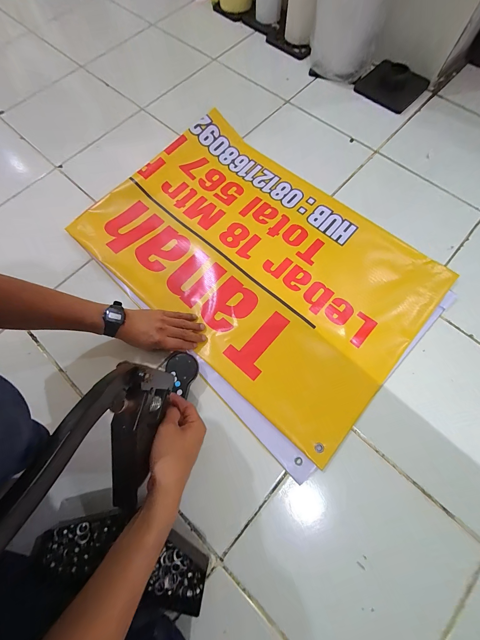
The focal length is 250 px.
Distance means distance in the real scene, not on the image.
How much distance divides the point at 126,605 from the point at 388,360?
19.84 inches

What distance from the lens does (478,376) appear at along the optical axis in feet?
1.565

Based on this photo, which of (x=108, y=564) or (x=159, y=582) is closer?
(x=108, y=564)

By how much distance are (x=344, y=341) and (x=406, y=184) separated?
49.2cm

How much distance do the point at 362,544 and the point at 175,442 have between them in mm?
486

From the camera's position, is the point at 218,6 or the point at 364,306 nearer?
the point at 364,306

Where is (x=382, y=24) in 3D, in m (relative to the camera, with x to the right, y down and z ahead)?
(0.376, -0.781, 0.667)

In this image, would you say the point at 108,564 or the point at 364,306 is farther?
the point at 364,306

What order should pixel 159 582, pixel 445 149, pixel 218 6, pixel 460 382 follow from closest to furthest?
pixel 159 582
pixel 460 382
pixel 445 149
pixel 218 6

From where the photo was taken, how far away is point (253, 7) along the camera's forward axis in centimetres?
88.7

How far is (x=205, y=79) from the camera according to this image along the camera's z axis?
0.799 meters

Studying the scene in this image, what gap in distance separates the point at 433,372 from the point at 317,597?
1.569 feet

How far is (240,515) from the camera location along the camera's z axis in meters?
0.419

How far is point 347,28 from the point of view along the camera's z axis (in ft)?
2.209

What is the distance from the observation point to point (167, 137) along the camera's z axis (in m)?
0.721

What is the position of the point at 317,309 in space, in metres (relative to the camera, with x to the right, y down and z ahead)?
(0.162, -0.021, 0.527)

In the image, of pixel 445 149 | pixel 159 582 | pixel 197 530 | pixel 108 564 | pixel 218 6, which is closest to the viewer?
pixel 108 564

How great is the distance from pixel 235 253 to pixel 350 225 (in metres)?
0.279

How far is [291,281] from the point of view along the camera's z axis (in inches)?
21.60

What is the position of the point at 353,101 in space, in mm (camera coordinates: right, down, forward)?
(327, -633, 731)

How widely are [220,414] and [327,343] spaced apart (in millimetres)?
246

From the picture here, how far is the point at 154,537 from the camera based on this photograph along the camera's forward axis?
0.279 metres

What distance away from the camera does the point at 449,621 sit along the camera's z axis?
380 millimetres
